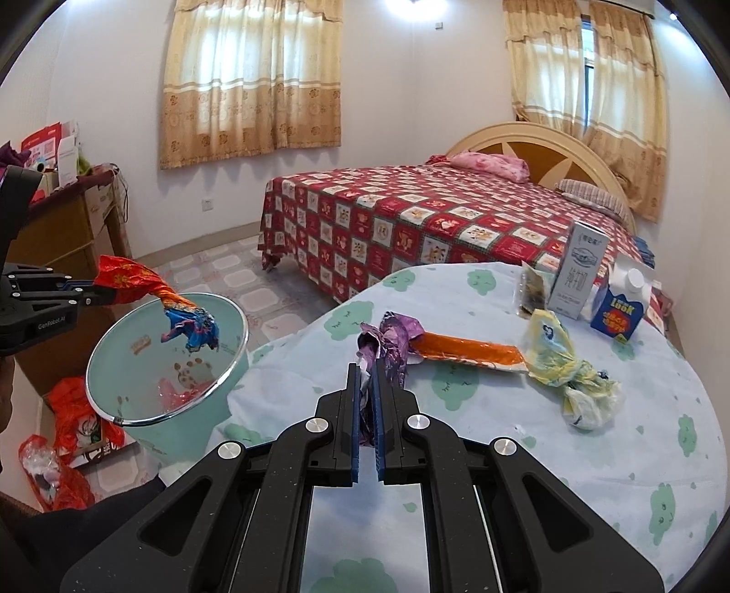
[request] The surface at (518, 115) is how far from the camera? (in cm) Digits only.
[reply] 179.5
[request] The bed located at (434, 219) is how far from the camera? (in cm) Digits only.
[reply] 67.9
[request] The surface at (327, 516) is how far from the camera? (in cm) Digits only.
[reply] 12.6
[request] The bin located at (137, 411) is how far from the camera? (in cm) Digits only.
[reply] 28.4
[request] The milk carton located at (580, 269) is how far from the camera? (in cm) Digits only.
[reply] 28.6
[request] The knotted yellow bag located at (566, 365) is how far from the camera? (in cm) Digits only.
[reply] 19.8
